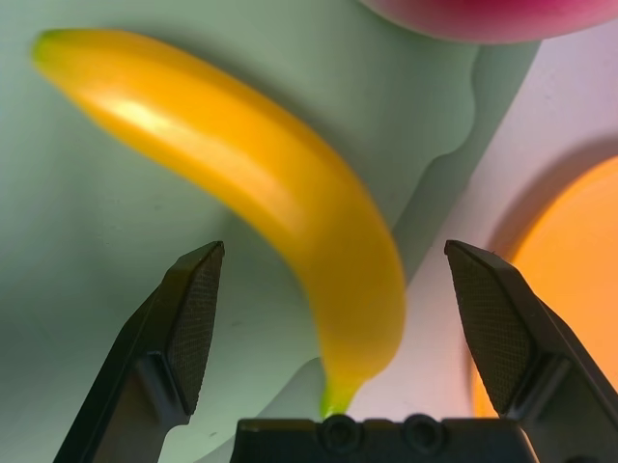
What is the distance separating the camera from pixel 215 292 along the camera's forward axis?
0.391ft

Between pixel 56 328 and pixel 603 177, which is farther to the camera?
pixel 603 177

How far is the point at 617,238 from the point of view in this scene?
0.604 feet

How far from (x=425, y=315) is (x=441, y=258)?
0.088ft

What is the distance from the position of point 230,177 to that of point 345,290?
0.181ft

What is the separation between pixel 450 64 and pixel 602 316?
14.8 cm

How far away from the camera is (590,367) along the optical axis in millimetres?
72

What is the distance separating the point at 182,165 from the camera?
0.120 meters

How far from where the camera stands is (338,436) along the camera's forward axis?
6.2 centimetres

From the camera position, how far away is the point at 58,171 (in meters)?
0.124

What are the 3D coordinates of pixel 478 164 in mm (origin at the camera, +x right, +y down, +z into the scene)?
(75, -29, 162)

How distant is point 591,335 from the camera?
189 mm

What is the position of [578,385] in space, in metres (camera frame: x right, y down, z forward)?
(0.052, 0.029, 0.071)

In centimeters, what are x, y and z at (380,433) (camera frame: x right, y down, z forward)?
(1.2, 3.2, 6.1)

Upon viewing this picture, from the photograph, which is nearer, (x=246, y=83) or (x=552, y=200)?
(x=246, y=83)

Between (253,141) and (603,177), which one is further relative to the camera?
(603,177)

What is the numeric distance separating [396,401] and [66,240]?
0.149m

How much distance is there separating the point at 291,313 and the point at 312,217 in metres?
0.045

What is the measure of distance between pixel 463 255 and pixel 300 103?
0.078m

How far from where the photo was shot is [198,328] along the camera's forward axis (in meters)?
0.101

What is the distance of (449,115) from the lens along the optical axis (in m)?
0.155
